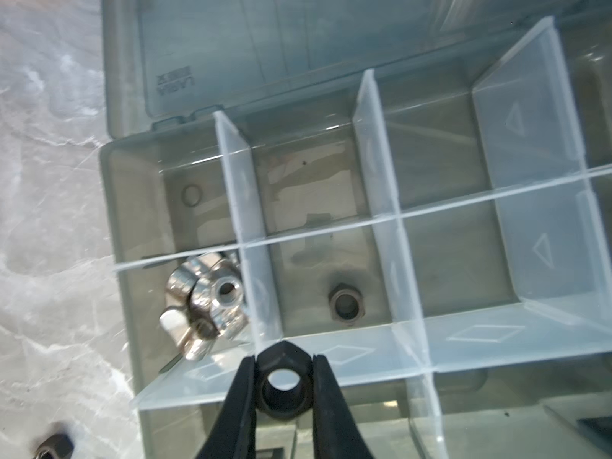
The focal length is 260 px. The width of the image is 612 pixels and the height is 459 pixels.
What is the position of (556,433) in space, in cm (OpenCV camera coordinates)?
(13.3, 10.2, 15.3)

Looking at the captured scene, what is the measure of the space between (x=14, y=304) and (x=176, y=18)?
0.808 ft

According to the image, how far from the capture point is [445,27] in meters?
0.17

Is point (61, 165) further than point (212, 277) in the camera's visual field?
Yes

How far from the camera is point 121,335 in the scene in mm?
185

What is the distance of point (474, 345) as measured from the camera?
0.13m

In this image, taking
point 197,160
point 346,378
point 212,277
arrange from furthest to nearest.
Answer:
point 197,160
point 212,277
point 346,378

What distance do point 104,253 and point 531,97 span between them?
0.901 ft

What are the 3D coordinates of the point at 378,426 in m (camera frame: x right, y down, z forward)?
(0.046, 0.119, 0.174)

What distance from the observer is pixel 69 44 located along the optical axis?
185mm

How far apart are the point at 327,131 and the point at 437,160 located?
71 mm

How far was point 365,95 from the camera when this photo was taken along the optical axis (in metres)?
0.13

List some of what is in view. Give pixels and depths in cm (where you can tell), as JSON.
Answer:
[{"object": "grey box", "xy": [124, 222], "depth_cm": 14.0}, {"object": "divider", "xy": [482, 330], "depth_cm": 14.2}, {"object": "wing nuts", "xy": [204, 302]}, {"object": "black nut", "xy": [285, 407], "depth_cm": 8.9}, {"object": "matching nut", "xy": [344, 306], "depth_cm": 17.1}]

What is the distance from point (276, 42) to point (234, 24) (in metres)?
0.03

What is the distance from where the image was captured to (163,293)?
0.533 feet

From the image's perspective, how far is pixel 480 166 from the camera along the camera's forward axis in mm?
168

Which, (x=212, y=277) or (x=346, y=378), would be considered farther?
(x=212, y=277)

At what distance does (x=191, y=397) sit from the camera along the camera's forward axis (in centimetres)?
12.3
